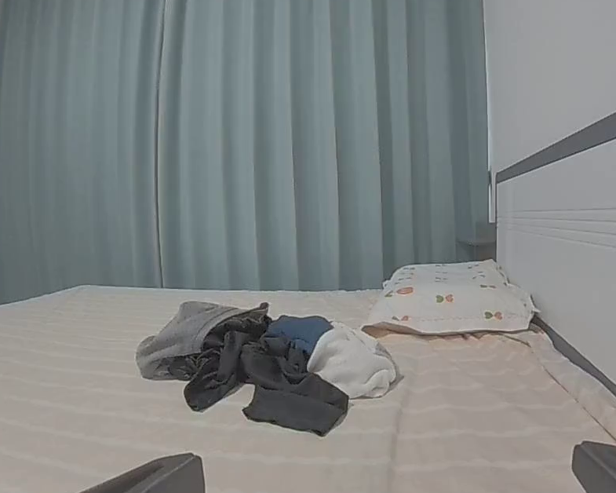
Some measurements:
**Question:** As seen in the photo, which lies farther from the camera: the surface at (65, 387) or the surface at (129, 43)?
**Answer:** the surface at (129, 43)

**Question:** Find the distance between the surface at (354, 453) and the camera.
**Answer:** 0.49m

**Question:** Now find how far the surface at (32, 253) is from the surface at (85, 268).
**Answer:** 0.51m

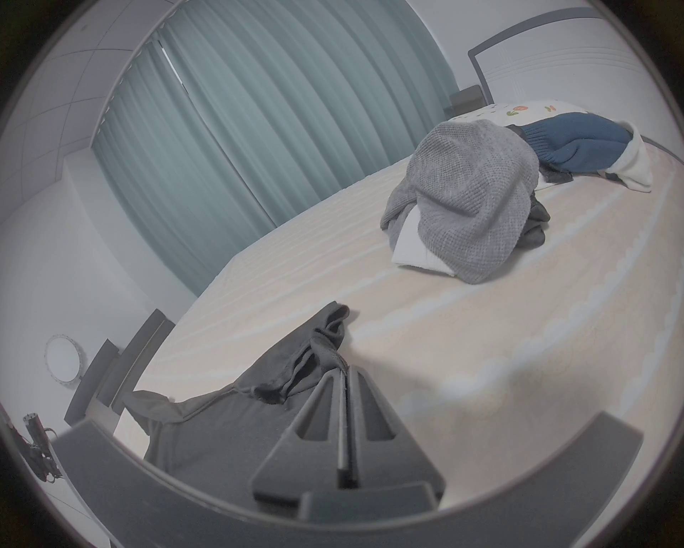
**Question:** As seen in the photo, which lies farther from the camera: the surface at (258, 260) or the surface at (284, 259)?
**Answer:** the surface at (258, 260)

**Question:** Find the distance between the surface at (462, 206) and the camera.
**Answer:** 0.14m

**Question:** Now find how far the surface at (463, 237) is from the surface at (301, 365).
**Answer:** 0.18m

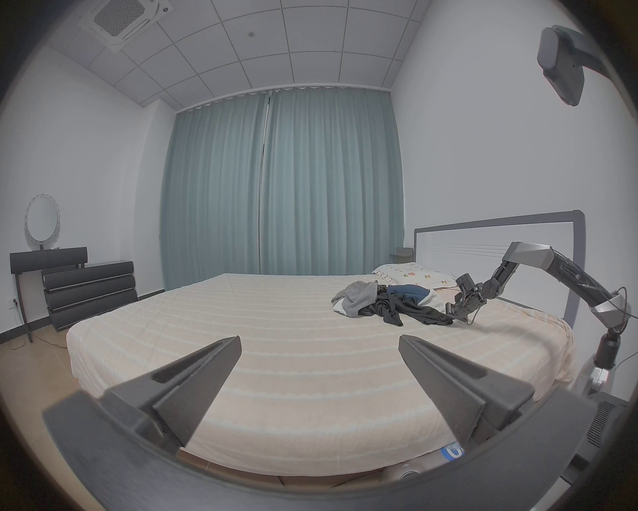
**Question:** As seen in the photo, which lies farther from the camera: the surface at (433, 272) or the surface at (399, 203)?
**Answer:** the surface at (399, 203)

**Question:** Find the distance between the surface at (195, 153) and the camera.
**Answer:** 1.86m

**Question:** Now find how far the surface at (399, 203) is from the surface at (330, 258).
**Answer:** 1.06m

